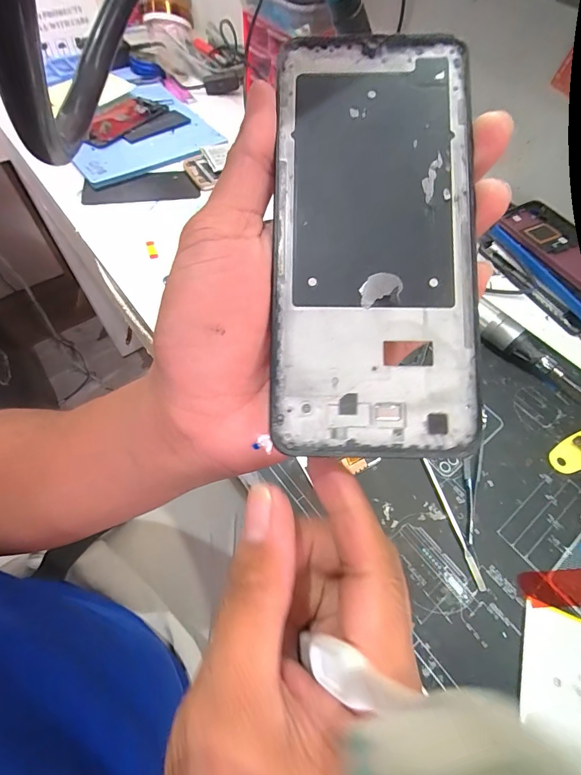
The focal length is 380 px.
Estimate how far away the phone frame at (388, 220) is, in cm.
14.2
